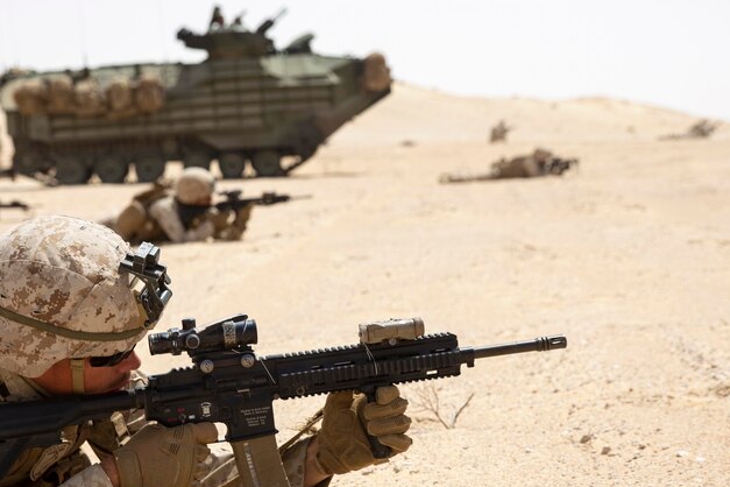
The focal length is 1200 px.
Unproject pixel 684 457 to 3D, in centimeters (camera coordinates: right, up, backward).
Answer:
(120, -80, -450)

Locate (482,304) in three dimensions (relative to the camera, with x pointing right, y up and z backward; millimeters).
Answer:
(762, -397, -7808)

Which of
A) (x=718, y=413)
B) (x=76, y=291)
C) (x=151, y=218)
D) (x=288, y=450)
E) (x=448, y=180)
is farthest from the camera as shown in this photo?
(x=448, y=180)

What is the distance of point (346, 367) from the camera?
3.77 metres

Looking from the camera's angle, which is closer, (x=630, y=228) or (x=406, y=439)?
(x=406, y=439)

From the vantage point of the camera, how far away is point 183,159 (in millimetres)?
24760

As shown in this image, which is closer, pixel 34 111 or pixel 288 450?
pixel 288 450

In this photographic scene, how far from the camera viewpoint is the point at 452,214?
13.9m

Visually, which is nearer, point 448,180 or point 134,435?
point 134,435

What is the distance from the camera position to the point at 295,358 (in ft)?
12.4

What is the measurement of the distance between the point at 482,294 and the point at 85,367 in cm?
494

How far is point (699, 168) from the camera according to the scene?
833 inches

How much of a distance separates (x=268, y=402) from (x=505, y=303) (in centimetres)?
424

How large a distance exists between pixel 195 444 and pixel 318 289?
4.96 metres

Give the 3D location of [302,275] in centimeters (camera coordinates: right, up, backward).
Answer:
(-49, -25, -943)

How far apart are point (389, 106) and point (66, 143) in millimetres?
33990

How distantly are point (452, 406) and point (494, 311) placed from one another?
2.08 meters

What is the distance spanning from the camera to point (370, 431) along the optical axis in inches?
148

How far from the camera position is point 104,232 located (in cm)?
357

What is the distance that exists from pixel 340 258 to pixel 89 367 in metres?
6.87

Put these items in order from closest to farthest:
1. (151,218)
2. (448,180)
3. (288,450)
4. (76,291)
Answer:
(76,291) → (288,450) → (151,218) → (448,180)

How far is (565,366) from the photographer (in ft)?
20.0

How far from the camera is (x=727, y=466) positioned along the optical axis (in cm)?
438
